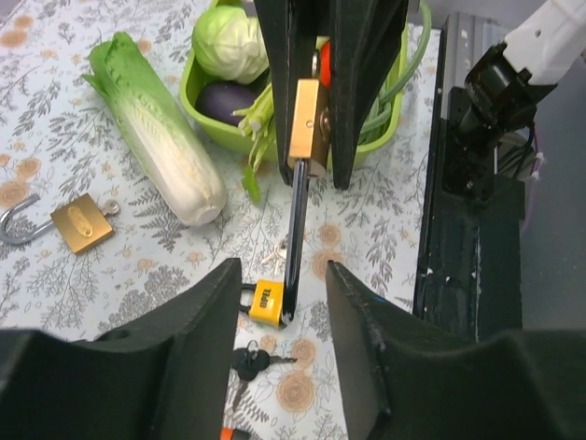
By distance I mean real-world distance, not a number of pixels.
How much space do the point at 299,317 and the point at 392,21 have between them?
0.33 meters

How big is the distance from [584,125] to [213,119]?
579 millimetres

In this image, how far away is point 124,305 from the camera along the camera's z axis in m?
0.41

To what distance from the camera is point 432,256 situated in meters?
0.47

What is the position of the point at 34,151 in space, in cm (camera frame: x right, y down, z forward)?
(-34.9, -9.2, 48.4)

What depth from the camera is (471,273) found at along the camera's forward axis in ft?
1.51

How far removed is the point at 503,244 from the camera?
47.9cm

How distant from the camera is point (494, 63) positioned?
43.1 centimetres

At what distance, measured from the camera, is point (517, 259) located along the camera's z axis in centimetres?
47.1

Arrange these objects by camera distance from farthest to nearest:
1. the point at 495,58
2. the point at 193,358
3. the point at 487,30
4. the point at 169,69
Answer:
1. the point at 487,30
2. the point at 169,69
3. the point at 495,58
4. the point at 193,358

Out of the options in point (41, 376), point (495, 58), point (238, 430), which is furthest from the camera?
point (495, 58)

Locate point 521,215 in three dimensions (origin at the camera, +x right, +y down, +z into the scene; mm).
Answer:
(312, -6, 501)

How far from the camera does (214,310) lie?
0.09m

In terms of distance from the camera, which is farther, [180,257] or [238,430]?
[180,257]

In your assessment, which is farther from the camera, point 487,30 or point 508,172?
point 487,30

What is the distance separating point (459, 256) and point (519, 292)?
3.22 inches

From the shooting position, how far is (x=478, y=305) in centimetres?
44.0

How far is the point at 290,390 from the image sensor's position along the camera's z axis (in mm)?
384

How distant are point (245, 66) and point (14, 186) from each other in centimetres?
33.4

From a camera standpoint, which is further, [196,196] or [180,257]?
[180,257]

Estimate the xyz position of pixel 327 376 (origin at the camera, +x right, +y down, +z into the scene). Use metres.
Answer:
(0.038, 0.169, 0.392)

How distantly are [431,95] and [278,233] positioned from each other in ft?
1.13

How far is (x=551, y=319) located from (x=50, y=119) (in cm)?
71.0
